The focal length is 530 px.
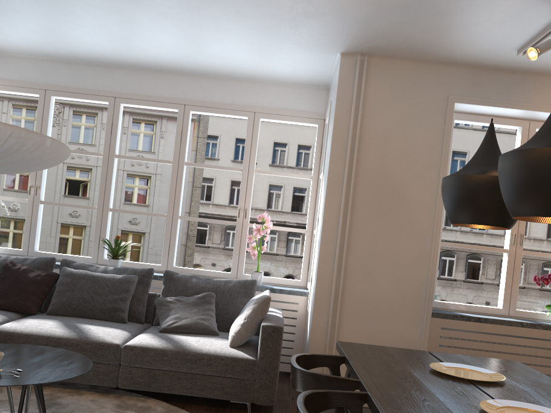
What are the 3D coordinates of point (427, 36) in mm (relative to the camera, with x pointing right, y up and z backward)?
(1071, 1195, -3876)

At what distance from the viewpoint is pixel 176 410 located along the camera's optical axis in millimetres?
3563

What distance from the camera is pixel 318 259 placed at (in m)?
4.27

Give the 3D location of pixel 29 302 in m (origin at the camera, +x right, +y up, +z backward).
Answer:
(-2.00, -0.78, -4.29)

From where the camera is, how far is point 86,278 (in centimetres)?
443

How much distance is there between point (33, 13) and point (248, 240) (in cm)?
258

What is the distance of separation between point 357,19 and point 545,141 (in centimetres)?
215

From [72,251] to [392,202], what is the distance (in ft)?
200

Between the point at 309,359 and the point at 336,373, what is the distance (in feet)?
0.56

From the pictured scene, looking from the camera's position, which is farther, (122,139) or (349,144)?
(122,139)

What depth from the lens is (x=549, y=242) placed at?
1860 inches

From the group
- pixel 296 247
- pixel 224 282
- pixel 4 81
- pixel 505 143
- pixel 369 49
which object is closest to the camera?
pixel 369 49

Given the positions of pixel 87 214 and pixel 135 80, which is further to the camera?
pixel 87 214

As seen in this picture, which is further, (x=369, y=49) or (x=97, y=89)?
(x=97, y=89)

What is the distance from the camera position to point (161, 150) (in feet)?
200

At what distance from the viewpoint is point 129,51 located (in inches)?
192

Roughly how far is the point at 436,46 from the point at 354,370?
264 cm

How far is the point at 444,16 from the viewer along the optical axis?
3.53 metres

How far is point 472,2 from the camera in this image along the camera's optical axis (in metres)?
3.32

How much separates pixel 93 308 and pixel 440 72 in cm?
338

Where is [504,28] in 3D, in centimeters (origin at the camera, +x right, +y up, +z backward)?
(150, 117, -362)

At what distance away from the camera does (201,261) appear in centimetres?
5988

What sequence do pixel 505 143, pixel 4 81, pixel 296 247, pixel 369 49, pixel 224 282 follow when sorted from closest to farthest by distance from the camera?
pixel 369 49 < pixel 224 282 < pixel 4 81 < pixel 505 143 < pixel 296 247
